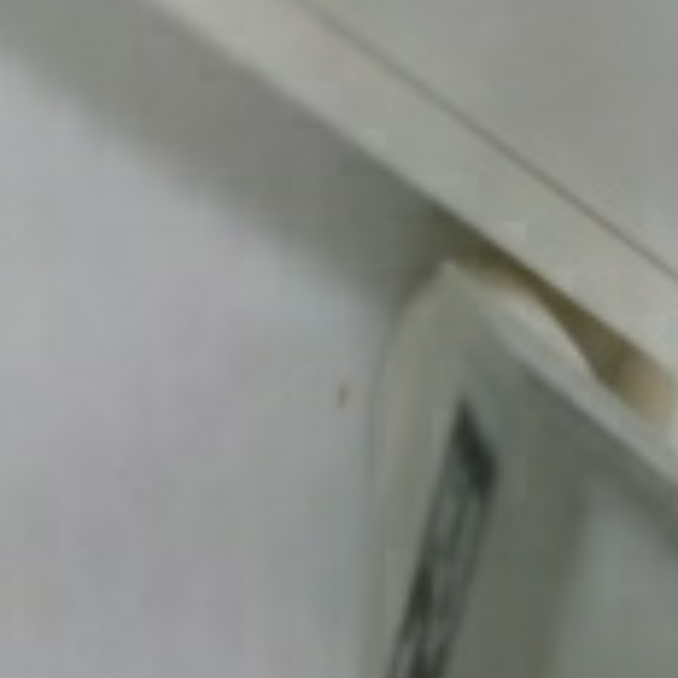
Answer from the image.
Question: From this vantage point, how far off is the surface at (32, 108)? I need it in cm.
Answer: 14.2 cm

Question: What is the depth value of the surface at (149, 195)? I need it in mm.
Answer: 143 mm

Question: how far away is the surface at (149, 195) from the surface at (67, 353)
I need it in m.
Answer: 0.019 m

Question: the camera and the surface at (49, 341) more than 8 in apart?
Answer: Nope

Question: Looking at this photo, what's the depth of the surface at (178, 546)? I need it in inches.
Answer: 5.8 in

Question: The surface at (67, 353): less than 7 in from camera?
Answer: Yep

